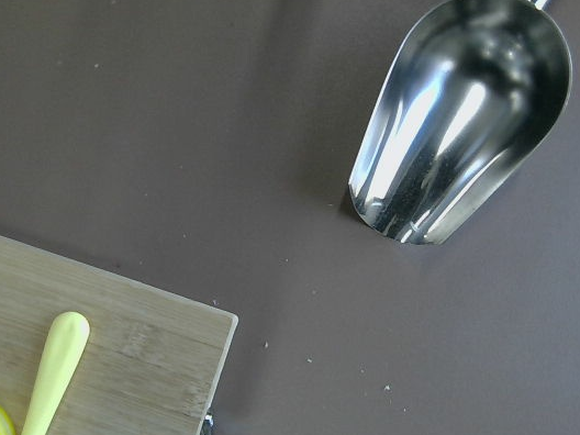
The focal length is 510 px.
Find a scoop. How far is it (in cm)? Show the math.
Pixel: (475, 91)
Edge pixels: (390, 67), (530, 153)
Size in pixels = sqrt((530 - 390)^2 + (153 - 67)^2) = 164 px
Actual size ≈ 9.5 cm
Depth = focal length * actual size / size in pixels = 510 * 9.5 / 164 = 29.5 cm
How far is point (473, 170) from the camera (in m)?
0.298
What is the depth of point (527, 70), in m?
0.290
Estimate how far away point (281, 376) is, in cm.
32.3
